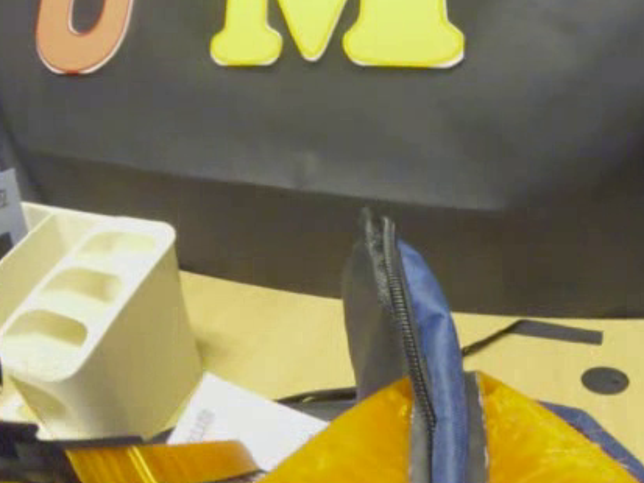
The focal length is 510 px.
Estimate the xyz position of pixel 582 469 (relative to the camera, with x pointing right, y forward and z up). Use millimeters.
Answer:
(48, 83, -53)

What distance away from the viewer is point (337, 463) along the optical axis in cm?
9.8

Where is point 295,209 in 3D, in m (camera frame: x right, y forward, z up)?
(-0.035, 0.674, 0.048)

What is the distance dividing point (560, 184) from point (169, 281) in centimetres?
43.1

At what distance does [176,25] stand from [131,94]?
0.472ft

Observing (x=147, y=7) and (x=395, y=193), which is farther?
(x=147, y=7)

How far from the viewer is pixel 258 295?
0.748 meters

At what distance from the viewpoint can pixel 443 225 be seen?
59.8cm

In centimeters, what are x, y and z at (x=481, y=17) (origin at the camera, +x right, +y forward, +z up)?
(16.6, 49.4, 28.0)

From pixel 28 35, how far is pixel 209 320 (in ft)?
2.362

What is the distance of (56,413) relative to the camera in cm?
35.3

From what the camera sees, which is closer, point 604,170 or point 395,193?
point 604,170

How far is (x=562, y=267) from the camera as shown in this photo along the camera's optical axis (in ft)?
1.885

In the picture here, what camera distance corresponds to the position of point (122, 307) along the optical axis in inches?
16.03

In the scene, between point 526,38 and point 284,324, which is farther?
point 284,324

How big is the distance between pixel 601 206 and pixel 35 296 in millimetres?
602

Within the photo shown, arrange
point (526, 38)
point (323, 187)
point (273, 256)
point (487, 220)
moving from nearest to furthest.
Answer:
point (526, 38), point (487, 220), point (323, 187), point (273, 256)

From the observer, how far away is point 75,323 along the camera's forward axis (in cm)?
42.0

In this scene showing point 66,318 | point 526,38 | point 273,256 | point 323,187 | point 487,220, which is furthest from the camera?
point 273,256

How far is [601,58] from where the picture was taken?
44.4cm

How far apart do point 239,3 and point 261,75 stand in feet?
0.405

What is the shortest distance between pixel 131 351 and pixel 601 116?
21.02 inches

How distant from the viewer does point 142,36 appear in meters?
0.713
